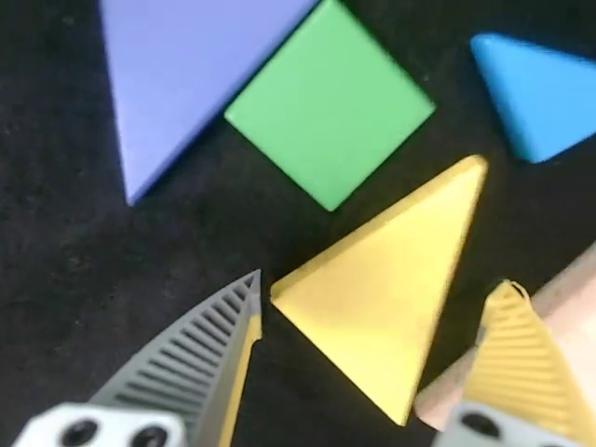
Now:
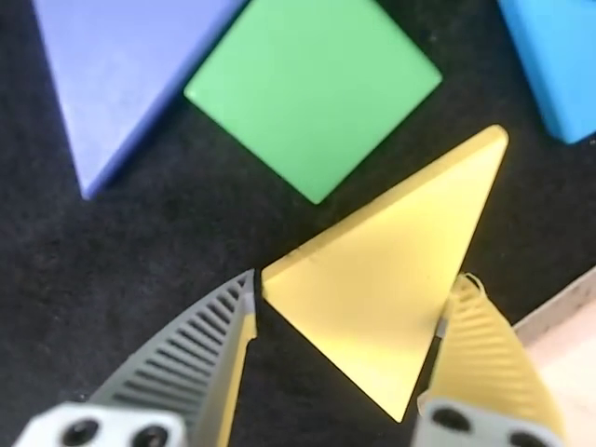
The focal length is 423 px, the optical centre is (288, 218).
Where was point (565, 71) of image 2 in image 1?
[529, 105]
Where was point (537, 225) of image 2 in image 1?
[511, 235]
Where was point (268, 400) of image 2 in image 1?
[272, 403]
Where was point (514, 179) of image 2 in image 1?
[490, 194]
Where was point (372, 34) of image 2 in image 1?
[379, 73]
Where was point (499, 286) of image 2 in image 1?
[480, 289]
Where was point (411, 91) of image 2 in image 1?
[408, 118]
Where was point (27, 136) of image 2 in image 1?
[79, 149]
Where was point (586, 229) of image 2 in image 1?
[551, 238]
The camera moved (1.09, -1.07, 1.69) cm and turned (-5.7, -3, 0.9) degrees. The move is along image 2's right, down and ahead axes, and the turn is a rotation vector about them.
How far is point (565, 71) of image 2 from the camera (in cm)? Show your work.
Same point in image 1: (529, 105)
Lens distortion: small
Corrected for the turn = (529, 105) rotated by (5.7, 3, -0.9) degrees = (566, 50)
Parallax in y = 50 − 71 = -21 px
Pixels from centre = 50 − 218 = -168 px
Depth = (focal length × move down − pixels from centre × move ahead) ÷ parallax = (423 × (-1.07) − (-168) × 1.69) ÷ (-21) = (-452.61 − (-283.92)) ÷ (-21) = -168.69 ÷ (-21) = 8.0 cm
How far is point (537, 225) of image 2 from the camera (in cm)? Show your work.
Same point in image 1: (511, 235)
Lens distortion: small
Corrected for the turn = (511, 235) rotated by (5.7, 3, -0.9) degrees = (540, 189)
Parallax in y = 189 − 225 = -36 px
Pixels from centre = 189 − 218 = -29 px
Depth = (focal length × move down − pixels from centre × move ahead) ÷ parallax = (423 × (-1.07) − (-29) × 1.69) ÷ (-36) = (-452.61 − (-49.01)) ÷ (-36) = -403.6 ÷ (-36) = 11.2 cm
